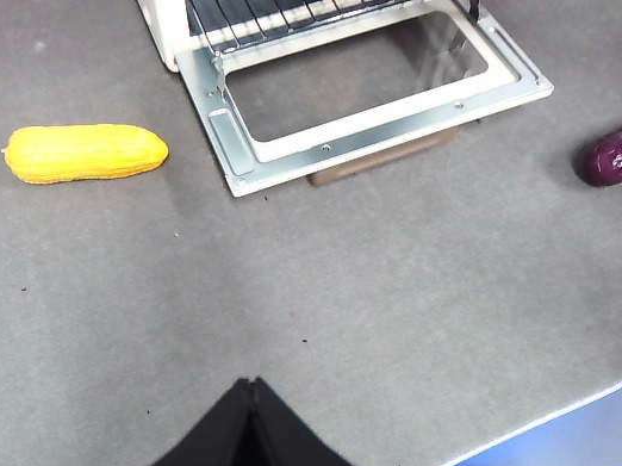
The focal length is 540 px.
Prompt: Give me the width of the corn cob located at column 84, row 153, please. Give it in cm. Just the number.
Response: 4.6

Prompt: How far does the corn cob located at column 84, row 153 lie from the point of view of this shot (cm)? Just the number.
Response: 45.8

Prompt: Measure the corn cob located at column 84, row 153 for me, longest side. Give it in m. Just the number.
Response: 0.138

